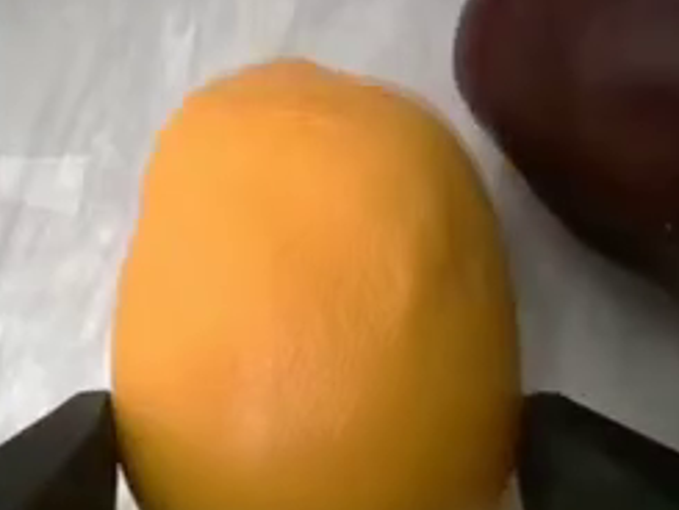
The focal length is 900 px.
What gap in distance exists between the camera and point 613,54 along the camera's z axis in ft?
0.323

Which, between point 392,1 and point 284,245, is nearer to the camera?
point 284,245

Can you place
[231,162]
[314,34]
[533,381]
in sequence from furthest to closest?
[314,34], [533,381], [231,162]

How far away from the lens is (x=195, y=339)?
96 mm

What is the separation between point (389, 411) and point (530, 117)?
1.58 inches

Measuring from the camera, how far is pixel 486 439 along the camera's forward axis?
10.1 cm

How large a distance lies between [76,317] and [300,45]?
6.4 cm

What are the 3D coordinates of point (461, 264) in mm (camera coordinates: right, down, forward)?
(13, 1, 102)

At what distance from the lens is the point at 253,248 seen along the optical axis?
0.098 meters

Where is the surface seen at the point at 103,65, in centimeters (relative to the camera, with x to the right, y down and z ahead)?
(-4.5, -3.6, 16.9)

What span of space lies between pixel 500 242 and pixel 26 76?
103 millimetres

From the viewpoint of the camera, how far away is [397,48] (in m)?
0.164

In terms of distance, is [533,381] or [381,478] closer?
[381,478]

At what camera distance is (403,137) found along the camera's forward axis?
0.349ft

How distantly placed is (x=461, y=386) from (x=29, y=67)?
0.115 meters

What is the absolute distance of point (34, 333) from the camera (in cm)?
15.0

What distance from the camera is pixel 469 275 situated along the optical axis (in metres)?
0.103

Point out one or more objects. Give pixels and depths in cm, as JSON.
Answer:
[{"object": "orange lemon-shaped fruit", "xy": [309, 356], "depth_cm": 9.3}]
